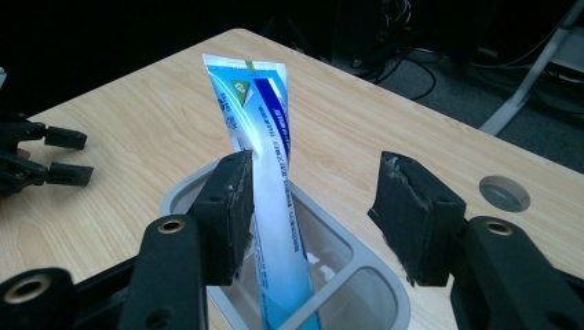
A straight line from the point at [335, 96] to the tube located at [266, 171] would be 320 mm long.
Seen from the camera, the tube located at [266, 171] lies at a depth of 150 mm.
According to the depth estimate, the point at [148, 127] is 412 mm from the camera.
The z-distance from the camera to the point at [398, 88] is 1542 mm.
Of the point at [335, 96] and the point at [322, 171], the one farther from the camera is the point at [335, 96].
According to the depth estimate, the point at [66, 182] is 315 mm from the camera.
